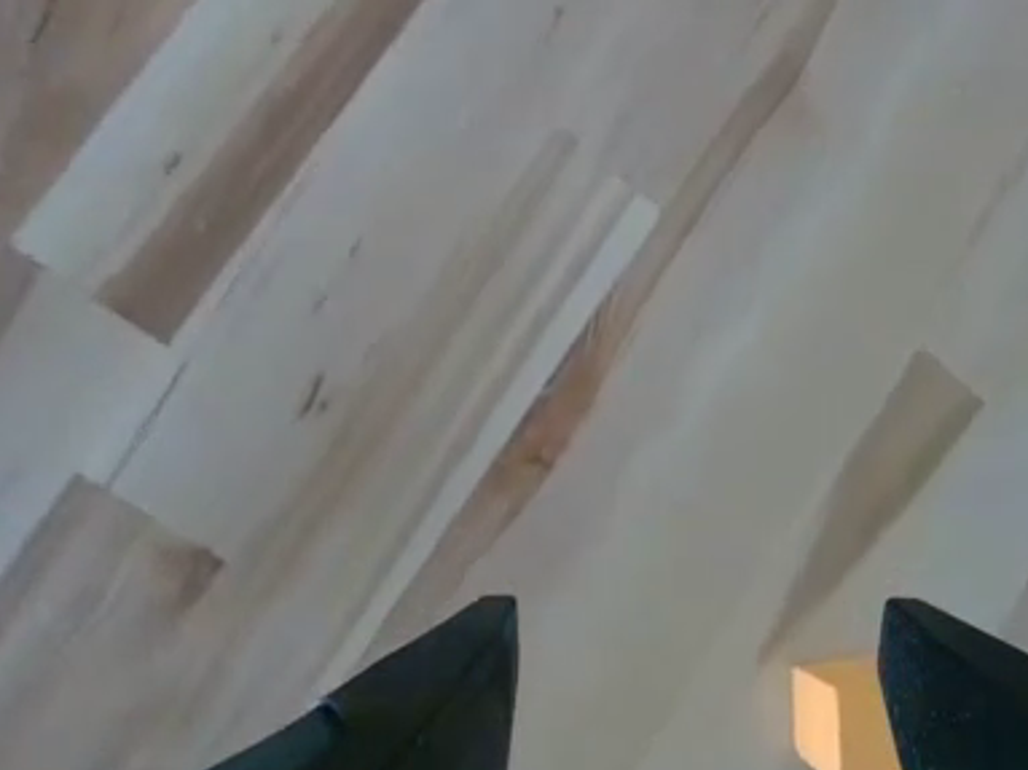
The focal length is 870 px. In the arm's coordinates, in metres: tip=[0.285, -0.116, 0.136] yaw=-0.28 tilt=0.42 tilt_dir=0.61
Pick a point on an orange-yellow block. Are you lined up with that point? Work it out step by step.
Orange-yellow block: pixel (846, 723)
Going straight down, the gripper lands at: (533, 544)
Offset right in the image ≈ 0.086 m
Offset up in the image ≈ -0.051 m
Image right, in the arm's axes = (cos(yaw), sin(yaw)) = (cos(-0.28), sin(-0.28)) = (0.961, -0.276)
Image up, in the arm's axes = (-sin(yaw), cos(yaw)) = (0.276, 0.961)
Move = offset right × image right + offset up × image up = 0.086 × (0.961, -0.276) + (-0.051) × (0.276, 0.961) = (0.069, -0.073) m
Goal = tip + move = (0.285, -0.116) + (0.069, -0.073) = (0.354, -0.189) m
Length of the move = √(0.069² + (-0.073)²) = 0.100 m
Lined up (within 0.02 m)? 0.100 ≥ 0.02, so no
